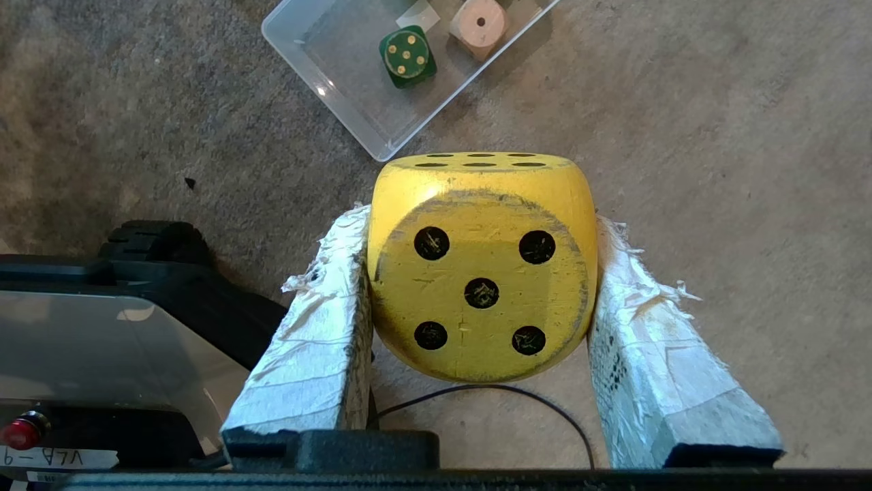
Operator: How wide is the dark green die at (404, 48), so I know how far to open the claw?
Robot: roughly 48 millimetres
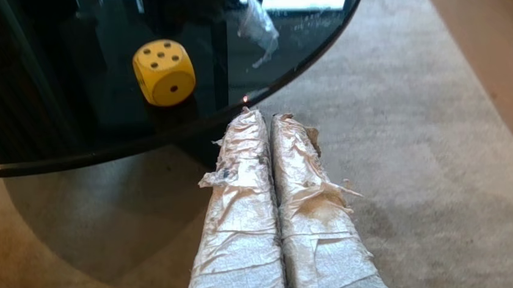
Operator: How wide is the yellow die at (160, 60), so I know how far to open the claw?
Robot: roughly 56 millimetres
